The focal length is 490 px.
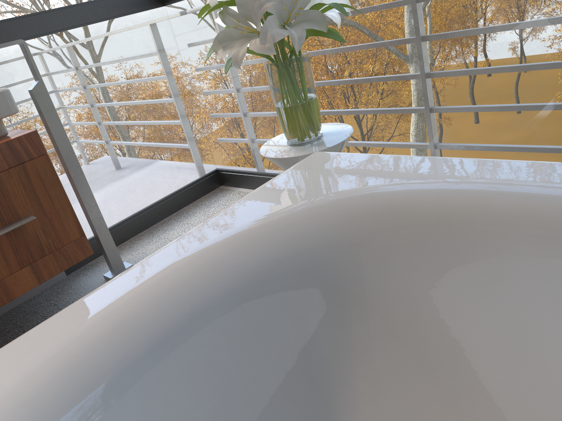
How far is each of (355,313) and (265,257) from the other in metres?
0.22

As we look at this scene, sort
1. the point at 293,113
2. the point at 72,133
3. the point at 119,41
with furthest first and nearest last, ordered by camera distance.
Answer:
the point at 72,133
the point at 119,41
the point at 293,113

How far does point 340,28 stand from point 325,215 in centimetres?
3715

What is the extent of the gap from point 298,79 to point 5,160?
37.8 inches

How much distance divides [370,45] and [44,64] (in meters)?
5.13

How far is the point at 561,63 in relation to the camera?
4199 mm

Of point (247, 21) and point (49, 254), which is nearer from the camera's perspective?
point (247, 21)

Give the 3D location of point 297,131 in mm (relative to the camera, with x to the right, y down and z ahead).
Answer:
(51, -227, 1481)

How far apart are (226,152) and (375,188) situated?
5323cm

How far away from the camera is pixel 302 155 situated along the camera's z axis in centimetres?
142

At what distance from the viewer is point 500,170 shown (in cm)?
95

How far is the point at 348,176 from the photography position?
1116 mm

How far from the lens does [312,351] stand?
97cm

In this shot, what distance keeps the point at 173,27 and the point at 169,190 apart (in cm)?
305

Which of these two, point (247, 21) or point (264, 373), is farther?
point (247, 21)

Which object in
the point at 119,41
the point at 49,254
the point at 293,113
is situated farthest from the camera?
the point at 119,41

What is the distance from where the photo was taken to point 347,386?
0.97 m

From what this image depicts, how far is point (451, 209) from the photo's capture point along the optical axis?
0.92 meters

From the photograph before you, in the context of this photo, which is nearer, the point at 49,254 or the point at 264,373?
the point at 264,373

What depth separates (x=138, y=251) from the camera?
227cm

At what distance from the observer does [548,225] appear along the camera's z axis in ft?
2.66

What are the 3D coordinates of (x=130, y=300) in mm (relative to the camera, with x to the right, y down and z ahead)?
(-264, 167, 857)

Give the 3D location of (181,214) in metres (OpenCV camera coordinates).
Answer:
(-0.52, 0.04, 2.56)
